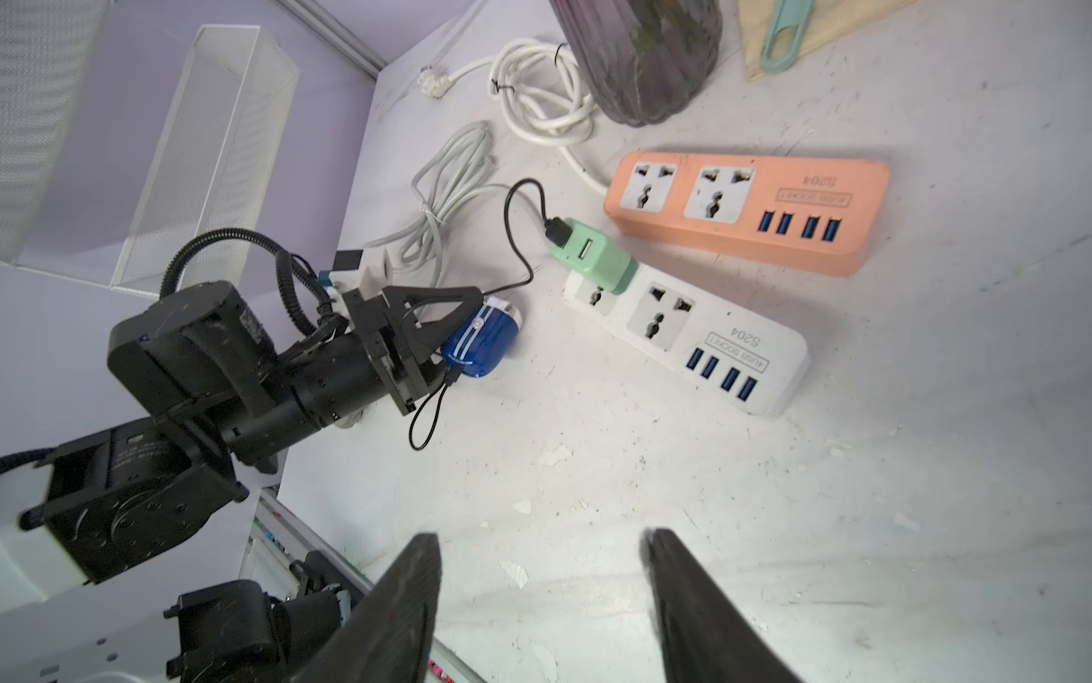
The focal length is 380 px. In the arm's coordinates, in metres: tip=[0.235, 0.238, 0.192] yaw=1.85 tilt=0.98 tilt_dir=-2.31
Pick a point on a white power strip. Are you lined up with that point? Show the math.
White power strip: at (737, 354)
Where the gripper would land if lowered vertically: (725, 505)
Gap right in the image ≈ 0.025 m
Gap up in the image ≈ 0.076 m
Image right, in the arm's axes = (cos(yaw), sin(yaw)) = (cos(1.85), sin(1.85)) = (-0.276, 0.961)
Image up, in the arm's axes = (-sin(yaw), cos(yaw)) = (-0.961, -0.276)
Move = gap right × image right + gap up × image up = 0.025 × (-0.276, 0.961) + 0.076 × (-0.961, -0.276) = (-0.080, 0.003) m
New position = tip + move = (0.235, 0.238) + (-0.080, 0.003) = (0.155, 0.241) m
Distance to move = √((-0.080)² + 0.003²) = 0.080 m
Lined up (within 0.02 m)? 0.080 ≥ 0.02, so no
